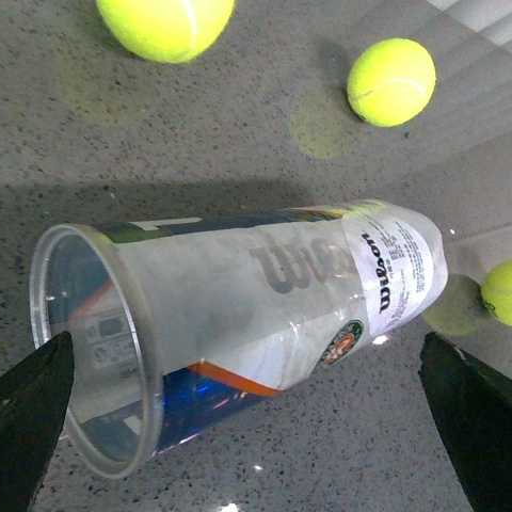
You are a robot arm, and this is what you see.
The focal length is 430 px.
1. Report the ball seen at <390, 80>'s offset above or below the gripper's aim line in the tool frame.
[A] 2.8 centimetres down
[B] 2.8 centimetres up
B
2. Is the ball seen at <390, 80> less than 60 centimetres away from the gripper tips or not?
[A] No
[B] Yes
B
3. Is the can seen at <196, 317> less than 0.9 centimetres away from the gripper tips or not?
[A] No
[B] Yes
A
